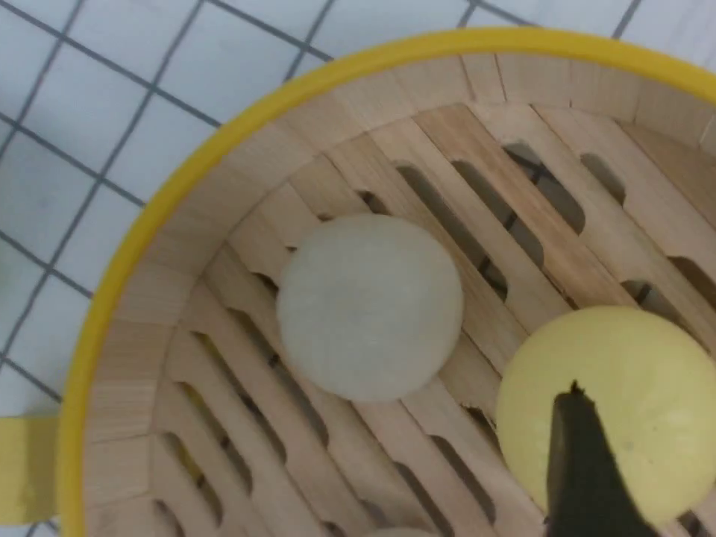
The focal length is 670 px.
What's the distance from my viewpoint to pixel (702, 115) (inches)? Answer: 6.2 inches
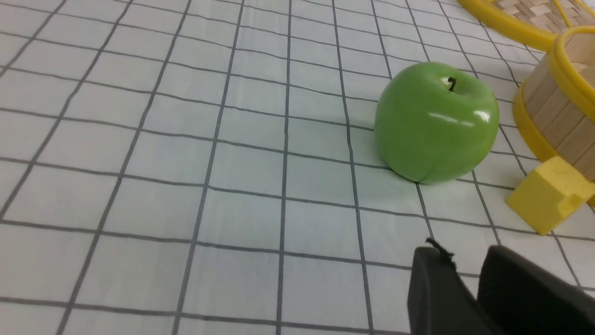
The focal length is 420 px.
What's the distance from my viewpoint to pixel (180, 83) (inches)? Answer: 12.4 inches
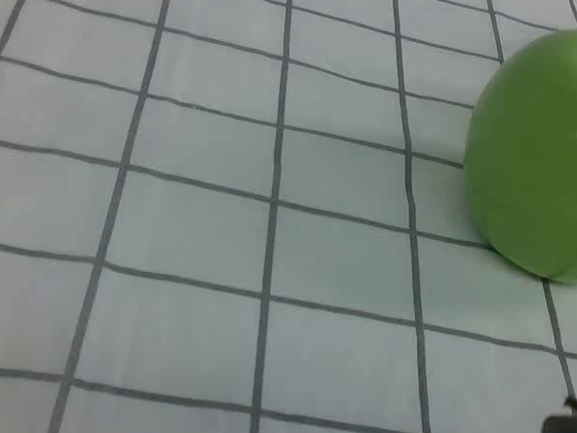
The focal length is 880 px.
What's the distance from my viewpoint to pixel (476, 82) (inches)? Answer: 14.5 inches
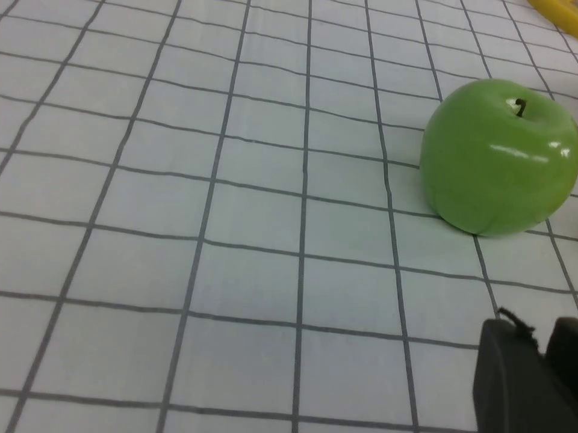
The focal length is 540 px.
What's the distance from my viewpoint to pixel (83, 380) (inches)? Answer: 8.0 inches
